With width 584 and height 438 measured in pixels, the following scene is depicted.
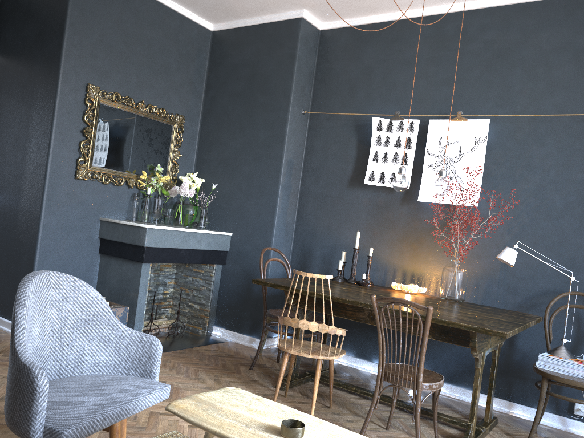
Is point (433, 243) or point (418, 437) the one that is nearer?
point (418, 437)

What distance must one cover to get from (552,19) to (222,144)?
115 inches

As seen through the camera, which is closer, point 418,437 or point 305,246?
point 418,437

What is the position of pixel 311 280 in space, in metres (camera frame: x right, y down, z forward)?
(0.14, 0.40, 3.72)

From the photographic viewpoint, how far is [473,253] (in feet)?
12.4

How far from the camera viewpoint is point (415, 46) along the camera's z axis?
4.16 m

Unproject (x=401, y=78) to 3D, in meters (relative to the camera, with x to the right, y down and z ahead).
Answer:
(0.91, -1.24, 4.21)

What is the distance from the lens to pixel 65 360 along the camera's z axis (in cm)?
197

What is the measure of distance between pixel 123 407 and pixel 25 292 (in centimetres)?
52

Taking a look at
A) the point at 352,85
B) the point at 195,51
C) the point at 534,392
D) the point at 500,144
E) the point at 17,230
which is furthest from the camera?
the point at 195,51

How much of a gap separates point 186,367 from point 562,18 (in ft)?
11.9

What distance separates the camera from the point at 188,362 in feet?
12.3

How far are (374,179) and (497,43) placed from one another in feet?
4.46

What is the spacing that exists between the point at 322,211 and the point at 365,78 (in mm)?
1213

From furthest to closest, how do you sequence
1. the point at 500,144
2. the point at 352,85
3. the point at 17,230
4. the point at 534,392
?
1. the point at 352,85
2. the point at 17,230
3. the point at 500,144
4. the point at 534,392

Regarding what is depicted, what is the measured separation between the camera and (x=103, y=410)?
1.69 m

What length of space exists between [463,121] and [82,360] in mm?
3065

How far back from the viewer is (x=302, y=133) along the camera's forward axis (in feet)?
15.3

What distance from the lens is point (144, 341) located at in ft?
6.85

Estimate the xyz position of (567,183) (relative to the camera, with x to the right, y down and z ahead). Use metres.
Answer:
(1.88, -0.29, 3.46)

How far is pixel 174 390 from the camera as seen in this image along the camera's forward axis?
3136 mm

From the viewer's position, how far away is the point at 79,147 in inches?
160

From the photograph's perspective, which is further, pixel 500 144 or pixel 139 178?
pixel 139 178
